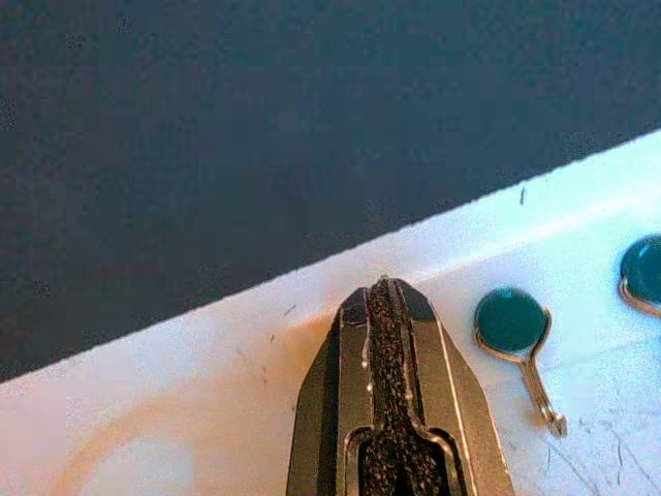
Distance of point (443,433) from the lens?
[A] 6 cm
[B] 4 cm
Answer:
[A]
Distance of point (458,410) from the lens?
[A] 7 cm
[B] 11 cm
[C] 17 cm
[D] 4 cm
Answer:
[A]
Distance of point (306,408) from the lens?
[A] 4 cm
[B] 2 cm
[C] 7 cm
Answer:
[C]
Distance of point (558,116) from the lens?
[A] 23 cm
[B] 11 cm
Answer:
[B]
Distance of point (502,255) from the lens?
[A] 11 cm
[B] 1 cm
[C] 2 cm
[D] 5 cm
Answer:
[A]
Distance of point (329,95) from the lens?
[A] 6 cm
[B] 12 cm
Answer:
[B]
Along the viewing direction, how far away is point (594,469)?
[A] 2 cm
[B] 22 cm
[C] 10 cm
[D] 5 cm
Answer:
[C]
